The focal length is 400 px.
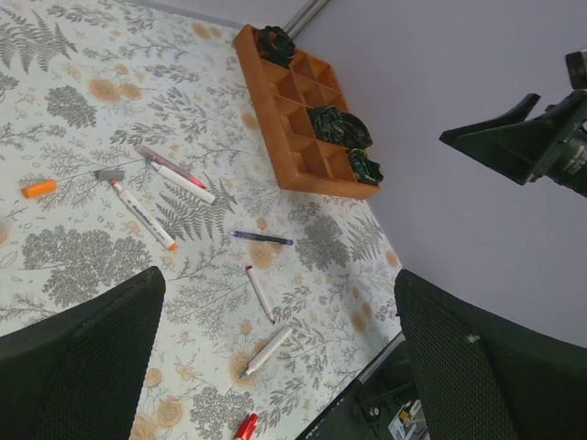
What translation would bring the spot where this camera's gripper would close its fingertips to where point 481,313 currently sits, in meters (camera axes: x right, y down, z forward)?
(0.052, 0.003, -0.050)

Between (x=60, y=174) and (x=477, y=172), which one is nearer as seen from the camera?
(x=60, y=174)

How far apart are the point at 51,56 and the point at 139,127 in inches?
5.26

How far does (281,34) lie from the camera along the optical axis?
0.782 metres

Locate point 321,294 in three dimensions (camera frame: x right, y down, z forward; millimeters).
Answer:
(45, 122, 646)

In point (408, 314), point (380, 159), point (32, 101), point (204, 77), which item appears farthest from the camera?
point (380, 159)

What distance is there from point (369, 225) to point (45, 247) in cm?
61.3

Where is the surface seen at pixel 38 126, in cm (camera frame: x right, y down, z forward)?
(-29.1, -10.7, 44.1)

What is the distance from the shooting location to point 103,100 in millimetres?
518

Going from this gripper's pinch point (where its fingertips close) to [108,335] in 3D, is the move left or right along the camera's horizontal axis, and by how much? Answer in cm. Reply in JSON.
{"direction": "left", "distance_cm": 4.3}

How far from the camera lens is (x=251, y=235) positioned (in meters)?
0.590

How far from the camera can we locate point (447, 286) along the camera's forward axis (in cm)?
90.1

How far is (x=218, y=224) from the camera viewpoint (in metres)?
0.563

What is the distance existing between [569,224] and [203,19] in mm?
800

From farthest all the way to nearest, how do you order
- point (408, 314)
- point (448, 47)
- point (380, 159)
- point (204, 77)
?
1. point (380, 159)
2. point (448, 47)
3. point (204, 77)
4. point (408, 314)

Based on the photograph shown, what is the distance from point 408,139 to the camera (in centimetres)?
88.3

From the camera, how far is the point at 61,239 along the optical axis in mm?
405

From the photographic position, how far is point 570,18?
67.9 centimetres

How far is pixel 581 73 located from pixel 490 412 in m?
0.456

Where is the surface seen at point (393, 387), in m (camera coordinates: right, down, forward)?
(0.161, 0.271, 0.636)

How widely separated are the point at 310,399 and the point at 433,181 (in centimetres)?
54.7

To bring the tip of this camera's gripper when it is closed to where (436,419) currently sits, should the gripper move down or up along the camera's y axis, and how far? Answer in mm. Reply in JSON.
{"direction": "down", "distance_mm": 35}

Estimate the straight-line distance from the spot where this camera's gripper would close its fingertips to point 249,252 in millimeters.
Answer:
435

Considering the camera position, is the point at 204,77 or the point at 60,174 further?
the point at 204,77

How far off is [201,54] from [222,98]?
0.313 feet

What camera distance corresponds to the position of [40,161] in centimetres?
42.5

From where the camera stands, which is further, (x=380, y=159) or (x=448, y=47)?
(x=380, y=159)
